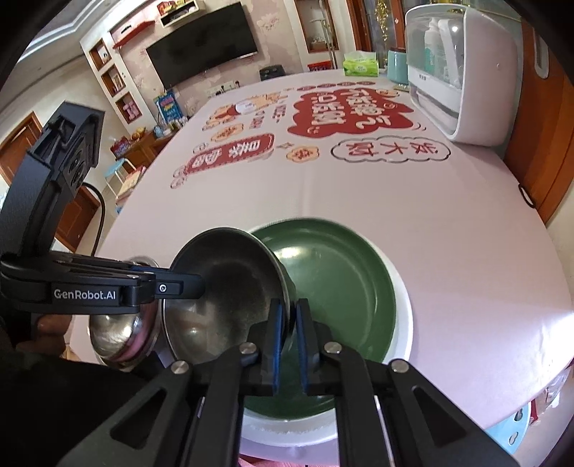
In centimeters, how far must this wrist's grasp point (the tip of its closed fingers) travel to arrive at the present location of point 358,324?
5.7

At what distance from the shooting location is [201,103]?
190.8 cm

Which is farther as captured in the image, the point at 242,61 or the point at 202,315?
the point at 242,61

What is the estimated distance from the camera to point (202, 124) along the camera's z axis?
60.3cm

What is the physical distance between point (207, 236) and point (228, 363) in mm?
103

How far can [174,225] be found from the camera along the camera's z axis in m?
0.330

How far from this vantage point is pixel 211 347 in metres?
0.150

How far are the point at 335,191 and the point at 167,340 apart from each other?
0.260 m

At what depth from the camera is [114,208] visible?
2.142m

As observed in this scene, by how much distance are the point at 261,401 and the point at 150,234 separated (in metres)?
0.335

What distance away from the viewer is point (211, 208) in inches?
12.89

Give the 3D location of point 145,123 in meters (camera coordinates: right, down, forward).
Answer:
(-1.711, -1.499, 1.911)

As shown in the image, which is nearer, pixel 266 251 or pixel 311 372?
pixel 311 372

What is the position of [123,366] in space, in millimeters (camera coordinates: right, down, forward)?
(-167, 121, 151)

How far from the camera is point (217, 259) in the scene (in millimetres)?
164

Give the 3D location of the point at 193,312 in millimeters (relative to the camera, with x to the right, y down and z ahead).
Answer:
(-76, 52, 159)

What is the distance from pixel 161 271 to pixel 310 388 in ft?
0.426

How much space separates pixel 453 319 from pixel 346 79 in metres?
0.803

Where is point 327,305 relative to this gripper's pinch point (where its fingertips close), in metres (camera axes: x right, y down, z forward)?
(0.029, 0.008, 0.036)

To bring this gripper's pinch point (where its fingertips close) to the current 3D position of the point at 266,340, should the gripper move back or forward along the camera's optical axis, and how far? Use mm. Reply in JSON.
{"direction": "back", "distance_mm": 46}

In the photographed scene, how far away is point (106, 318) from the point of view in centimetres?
18.8

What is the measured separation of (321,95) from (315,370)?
67.0 cm

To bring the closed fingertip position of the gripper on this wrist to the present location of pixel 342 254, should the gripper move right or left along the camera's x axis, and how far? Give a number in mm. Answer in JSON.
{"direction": "right", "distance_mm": 44}

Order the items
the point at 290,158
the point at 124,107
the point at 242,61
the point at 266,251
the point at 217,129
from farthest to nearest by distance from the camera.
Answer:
the point at 124,107, the point at 242,61, the point at 217,129, the point at 290,158, the point at 266,251

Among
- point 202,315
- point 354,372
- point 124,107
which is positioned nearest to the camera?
point 354,372

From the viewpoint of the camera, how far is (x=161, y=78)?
1.529 m
